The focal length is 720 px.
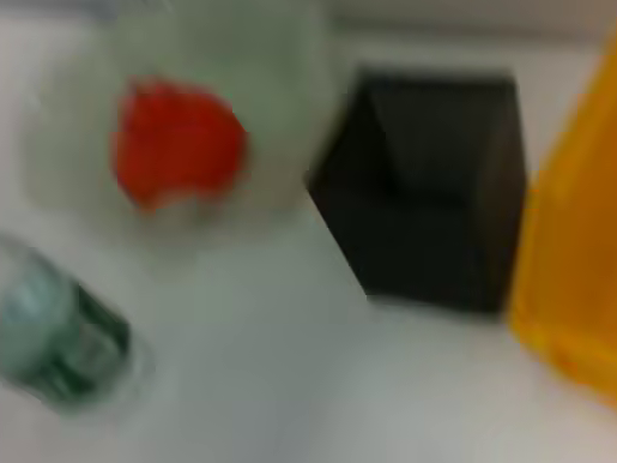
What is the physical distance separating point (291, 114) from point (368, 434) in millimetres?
238

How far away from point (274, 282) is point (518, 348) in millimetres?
147

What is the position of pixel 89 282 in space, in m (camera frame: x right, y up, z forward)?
(-0.146, -0.034, 0.488)

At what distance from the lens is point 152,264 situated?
0.475m

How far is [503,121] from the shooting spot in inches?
12.45

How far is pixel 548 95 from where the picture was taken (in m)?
0.447

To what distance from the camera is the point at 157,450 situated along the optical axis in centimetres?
39.2

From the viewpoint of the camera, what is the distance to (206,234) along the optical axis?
1.552 feet

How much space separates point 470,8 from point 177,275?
0.824 ft

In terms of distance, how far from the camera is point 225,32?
53.0 cm

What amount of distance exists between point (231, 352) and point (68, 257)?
0.548ft

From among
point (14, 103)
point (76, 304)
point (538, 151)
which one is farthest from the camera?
point (14, 103)

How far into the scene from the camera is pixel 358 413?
0.364 metres

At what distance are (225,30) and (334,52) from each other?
9.3 centimetres

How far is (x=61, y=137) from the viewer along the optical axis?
21.13 inches

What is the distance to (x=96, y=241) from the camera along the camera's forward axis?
1.664 feet

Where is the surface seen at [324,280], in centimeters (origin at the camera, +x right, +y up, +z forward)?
(0.9, -2.8, 42.1)

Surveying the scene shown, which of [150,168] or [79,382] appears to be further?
[150,168]

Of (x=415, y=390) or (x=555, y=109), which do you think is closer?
(x=415, y=390)

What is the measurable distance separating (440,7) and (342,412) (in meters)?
0.269

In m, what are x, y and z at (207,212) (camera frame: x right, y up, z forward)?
(-0.064, 0.012, 0.462)

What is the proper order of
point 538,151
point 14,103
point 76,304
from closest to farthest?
point 76,304
point 538,151
point 14,103
